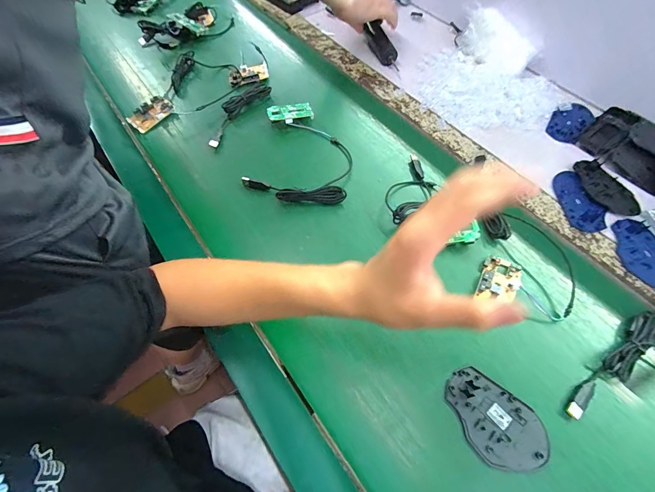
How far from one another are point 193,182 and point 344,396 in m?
0.424

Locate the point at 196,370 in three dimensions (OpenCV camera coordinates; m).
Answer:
(-0.414, 0.394, 1.000)

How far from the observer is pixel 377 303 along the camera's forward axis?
0.792 ft

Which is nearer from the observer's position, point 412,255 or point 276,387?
point 412,255

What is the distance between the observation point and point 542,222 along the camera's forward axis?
0.461 metres

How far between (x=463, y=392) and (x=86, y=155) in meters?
0.589

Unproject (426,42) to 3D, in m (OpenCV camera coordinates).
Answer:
(0.219, -0.449, 0.699)

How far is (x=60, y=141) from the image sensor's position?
392 millimetres

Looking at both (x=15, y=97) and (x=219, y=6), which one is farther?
(x=219, y=6)

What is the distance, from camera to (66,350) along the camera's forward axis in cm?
24.3

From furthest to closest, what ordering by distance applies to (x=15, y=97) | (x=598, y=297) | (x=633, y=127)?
(x=633, y=127) > (x=598, y=297) > (x=15, y=97)

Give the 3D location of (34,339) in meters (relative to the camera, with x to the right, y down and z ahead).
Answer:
(-0.219, 0.070, 0.235)

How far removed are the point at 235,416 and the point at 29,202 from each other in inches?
14.81

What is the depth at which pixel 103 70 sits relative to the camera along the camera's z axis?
2.340ft

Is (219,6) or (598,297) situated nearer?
(598,297)

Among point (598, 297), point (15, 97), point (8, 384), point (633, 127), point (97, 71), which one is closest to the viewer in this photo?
point (8, 384)

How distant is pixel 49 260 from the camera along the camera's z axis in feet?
1.180

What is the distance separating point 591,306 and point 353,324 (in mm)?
304

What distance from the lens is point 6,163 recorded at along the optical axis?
31.6 centimetres

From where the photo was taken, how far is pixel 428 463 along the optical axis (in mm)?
328

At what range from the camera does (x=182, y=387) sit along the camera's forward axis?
1.014 meters

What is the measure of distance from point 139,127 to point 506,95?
688 mm

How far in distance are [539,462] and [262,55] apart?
31.33 inches
